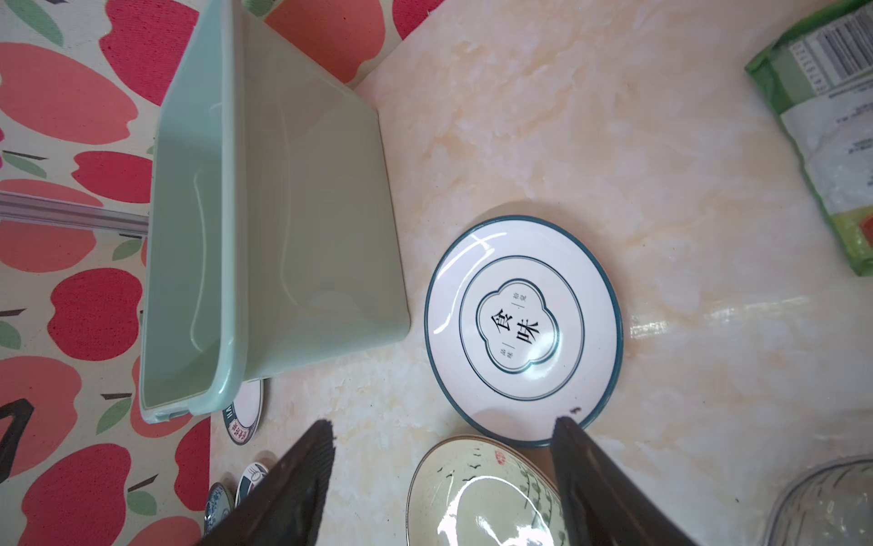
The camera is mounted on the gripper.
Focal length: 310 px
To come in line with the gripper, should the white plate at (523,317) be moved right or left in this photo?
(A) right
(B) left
B
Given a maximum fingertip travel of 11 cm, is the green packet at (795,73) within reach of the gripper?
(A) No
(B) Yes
A
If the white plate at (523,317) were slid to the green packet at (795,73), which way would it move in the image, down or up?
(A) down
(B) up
B
